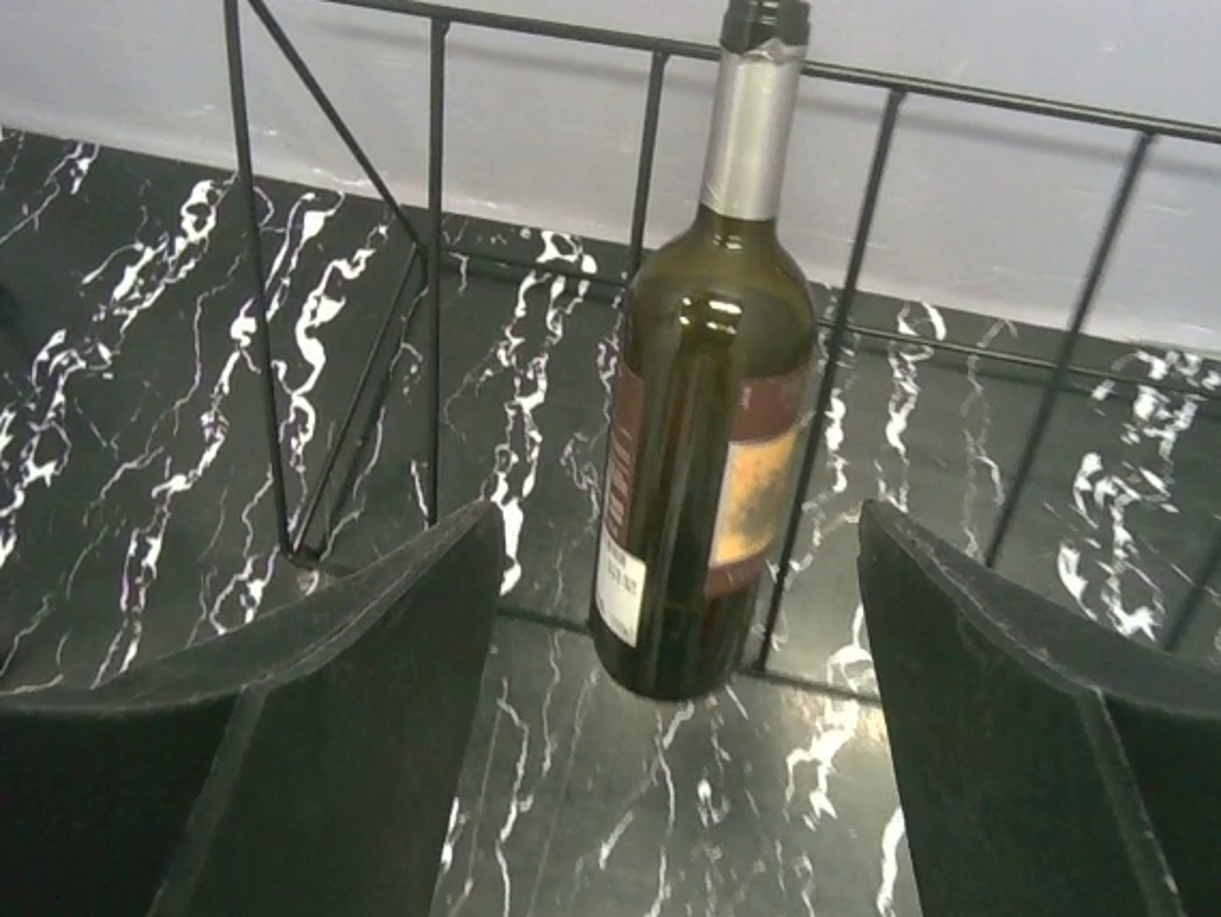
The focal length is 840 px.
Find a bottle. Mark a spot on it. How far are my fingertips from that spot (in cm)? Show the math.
Where the fingertips would meet: pixel (678, 523), depth: about 14.9 cm
Bottle: pixel (697, 425), depth: about 30.6 cm
Ahead = object depth - fingertip depth = 30.6 - 14.9 = 15.7 cm
Right of the fingertips: about 0.5 cm
Down from the fingertips: about -1.5 cm
Straight-line distance = sqrt(ahead^2 + right^2 + down^2) = sqrt(15.7^2 + 0.5^2 + (-1.5)^2) = 15.8 cm
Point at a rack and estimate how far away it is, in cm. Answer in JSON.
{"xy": [438, 211], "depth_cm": 34.4}
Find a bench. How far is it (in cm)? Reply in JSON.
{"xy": [172, 318], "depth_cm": 50.6}
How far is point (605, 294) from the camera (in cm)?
49.9
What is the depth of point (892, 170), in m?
0.402
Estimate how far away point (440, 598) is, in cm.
11.1
